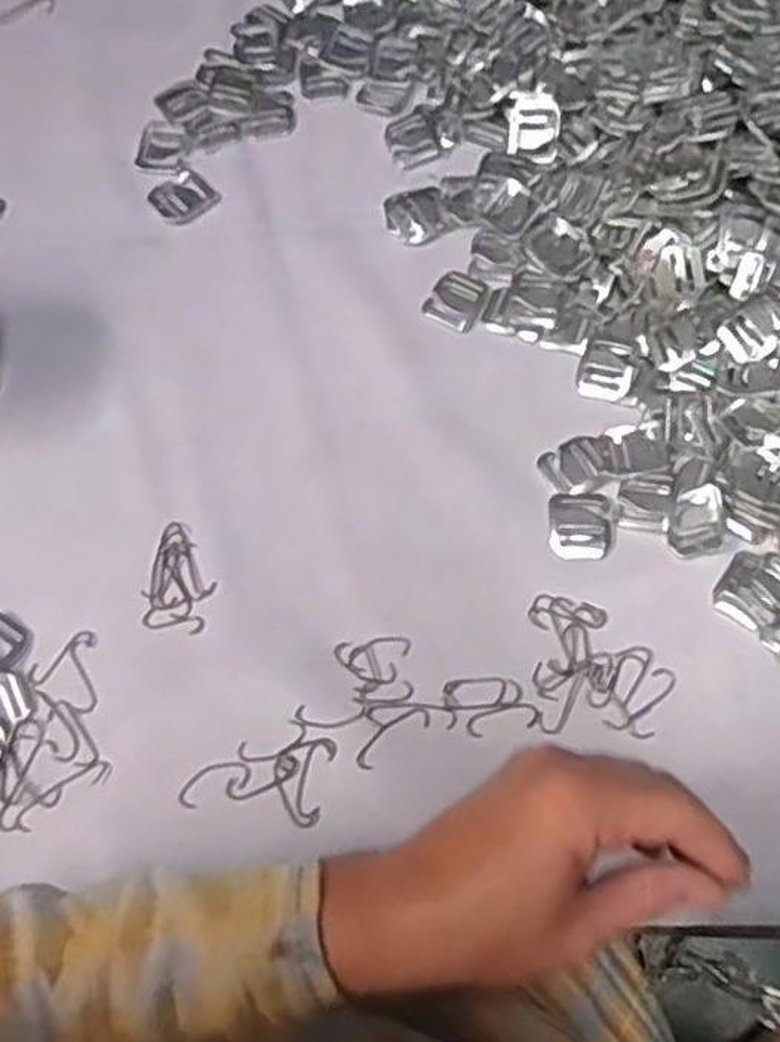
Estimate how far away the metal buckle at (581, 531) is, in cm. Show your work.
Opposite edges: (581, 493), (581, 560)
Actual size ≈ 3.4 cm
Size in the image = 560 - 493 = 67 px
Focal length ≈ 930 px
Depth = focal length × actual size / size in the image = 930 × 3.4 / 67 = 47.2 cm
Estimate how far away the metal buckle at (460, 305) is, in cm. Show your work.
Opposite edges: (432, 288), (482, 315)
Actual size ≈ 3.2 cm
Size in the image = √((482 - 432)² + (315 - 288)²) = 57 px
Depth = focal length × actual size / size in the image = 930 × 3.2 / 57 = 52.2 cm
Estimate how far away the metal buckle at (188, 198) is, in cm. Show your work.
Opposite edges: (160, 217), (205, 177)
Actual size ≈ 3.6 cm
Size in the image = √((205 - 160)² + (217 - 177)²) = 60 px
Depth = focal length × actual size / size in the image = 930 × 3.6 / 60 = 55.8 cm
